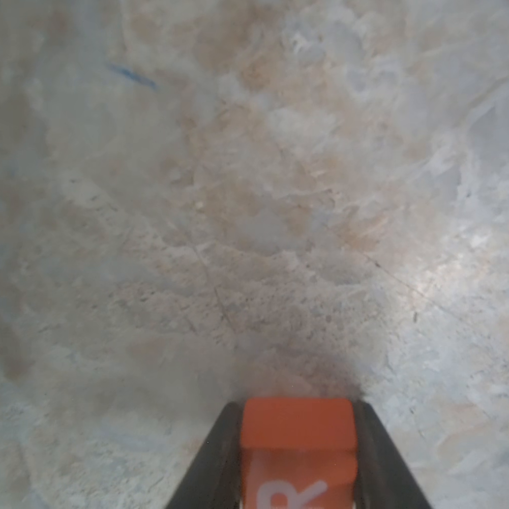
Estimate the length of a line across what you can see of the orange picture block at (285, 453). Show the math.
Physical size ≈ 2.6 cm
Edges: (242, 453), (355, 453)
Apparent size = 355 - 242 = 113 px
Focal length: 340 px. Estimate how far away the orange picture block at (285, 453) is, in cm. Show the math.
Distance = focal length · physical size / apparent size = 340 · 2.6 / 113 = 7.8 cm
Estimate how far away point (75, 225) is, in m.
0.077
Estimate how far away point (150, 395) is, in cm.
9.0
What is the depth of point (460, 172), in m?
0.075
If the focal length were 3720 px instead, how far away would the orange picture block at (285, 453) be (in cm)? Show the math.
Distance = focal length · physical size / apparent size = 3720 · 2.6 / 113 = 85.6 cm
